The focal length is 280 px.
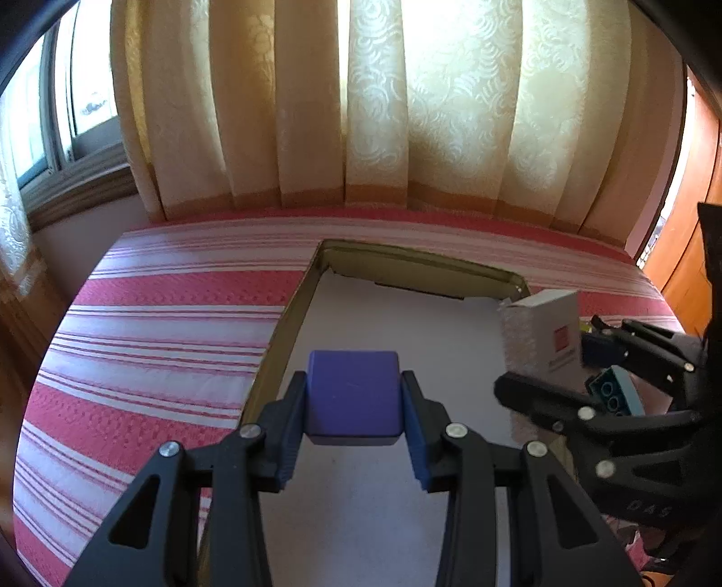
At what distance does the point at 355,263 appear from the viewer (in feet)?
0.844

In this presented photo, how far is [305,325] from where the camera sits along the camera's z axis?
22.5 centimetres

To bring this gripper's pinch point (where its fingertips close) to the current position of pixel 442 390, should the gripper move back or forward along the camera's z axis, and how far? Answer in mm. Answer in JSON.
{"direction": "forward", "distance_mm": 63}

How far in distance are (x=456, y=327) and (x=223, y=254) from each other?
10.63 inches

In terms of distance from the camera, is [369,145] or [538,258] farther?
[538,258]

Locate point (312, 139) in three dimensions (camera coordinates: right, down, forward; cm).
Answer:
(-5.1, -21.6, 30.1)

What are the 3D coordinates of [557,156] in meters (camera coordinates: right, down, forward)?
(0.338, -0.253, 0.309)

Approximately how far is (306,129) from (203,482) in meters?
0.357

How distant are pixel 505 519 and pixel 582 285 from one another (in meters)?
0.367

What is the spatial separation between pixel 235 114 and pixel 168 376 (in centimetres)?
30.3

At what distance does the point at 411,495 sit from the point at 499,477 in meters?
0.102

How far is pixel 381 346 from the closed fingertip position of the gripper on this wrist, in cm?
9.1

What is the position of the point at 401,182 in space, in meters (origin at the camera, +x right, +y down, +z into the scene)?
(0.070, -0.182, 0.363)

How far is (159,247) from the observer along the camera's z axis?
12.20 inches

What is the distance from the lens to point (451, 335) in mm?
231

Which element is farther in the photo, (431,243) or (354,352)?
(431,243)

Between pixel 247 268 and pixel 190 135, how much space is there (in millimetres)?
209

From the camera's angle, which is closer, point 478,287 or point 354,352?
point 354,352

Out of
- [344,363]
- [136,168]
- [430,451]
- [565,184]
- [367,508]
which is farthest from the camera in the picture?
[565,184]

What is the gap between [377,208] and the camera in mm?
393

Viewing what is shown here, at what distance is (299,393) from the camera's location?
0.100 meters

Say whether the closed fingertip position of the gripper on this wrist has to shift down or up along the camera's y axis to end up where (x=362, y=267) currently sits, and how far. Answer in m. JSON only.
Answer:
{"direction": "up", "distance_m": 0.075}

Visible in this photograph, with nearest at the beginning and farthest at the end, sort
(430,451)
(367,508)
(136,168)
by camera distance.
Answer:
(430,451) < (367,508) < (136,168)

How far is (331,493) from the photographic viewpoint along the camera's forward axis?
14.0 centimetres

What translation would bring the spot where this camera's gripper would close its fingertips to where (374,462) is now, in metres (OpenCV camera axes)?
(0.014, 0.063, 0.025)

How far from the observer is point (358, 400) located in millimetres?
102

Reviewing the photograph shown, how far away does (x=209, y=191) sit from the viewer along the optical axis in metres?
0.338
